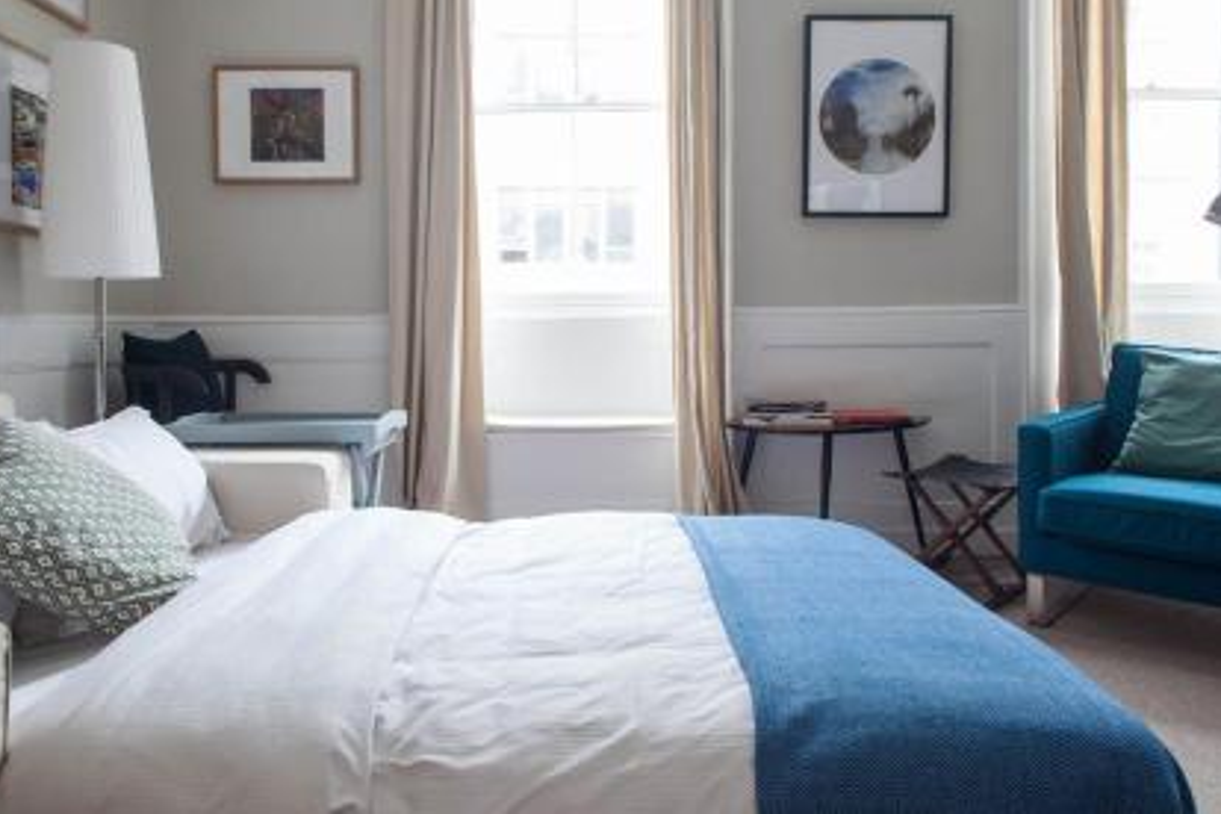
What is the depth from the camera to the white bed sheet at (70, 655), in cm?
152.0
